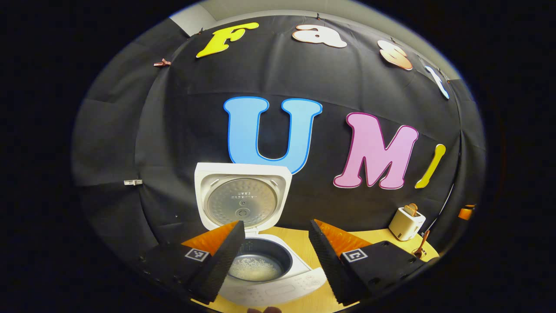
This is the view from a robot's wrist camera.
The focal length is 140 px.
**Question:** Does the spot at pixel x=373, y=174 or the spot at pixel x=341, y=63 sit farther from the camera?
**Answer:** The spot at pixel x=373, y=174.

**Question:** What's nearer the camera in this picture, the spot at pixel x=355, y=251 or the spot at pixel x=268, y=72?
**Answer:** The spot at pixel x=355, y=251.

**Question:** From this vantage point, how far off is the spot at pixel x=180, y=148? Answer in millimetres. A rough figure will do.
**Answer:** 525 mm.

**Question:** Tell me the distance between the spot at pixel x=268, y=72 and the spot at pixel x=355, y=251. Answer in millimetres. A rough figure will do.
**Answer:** 545 mm.

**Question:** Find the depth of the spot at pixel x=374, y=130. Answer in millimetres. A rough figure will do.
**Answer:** 393 mm.

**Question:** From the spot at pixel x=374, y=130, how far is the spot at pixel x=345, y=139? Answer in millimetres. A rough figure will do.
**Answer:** 122 mm.

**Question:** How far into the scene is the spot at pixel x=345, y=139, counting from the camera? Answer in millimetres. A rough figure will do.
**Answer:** 431 mm.

